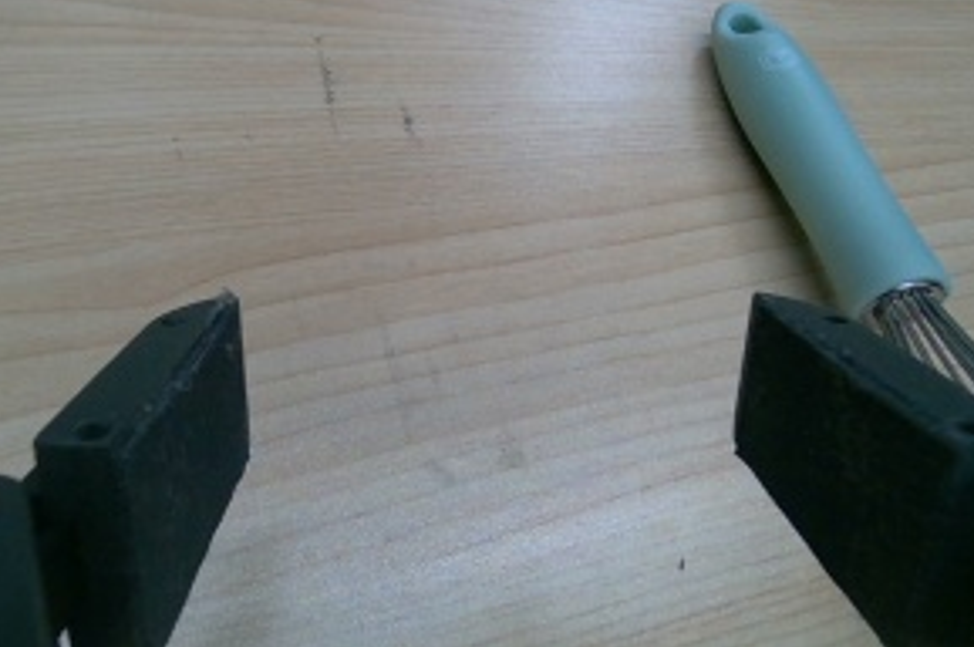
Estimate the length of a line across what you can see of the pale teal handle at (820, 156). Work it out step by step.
True size ≈ 2.3 cm
Edge pixels: (780, 182), (854, 135)
Size in pixels = √((854 − 780)² + (182 − 135)²) = 88 px
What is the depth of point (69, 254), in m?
0.173
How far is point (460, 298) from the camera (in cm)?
18.1
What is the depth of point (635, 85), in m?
0.235
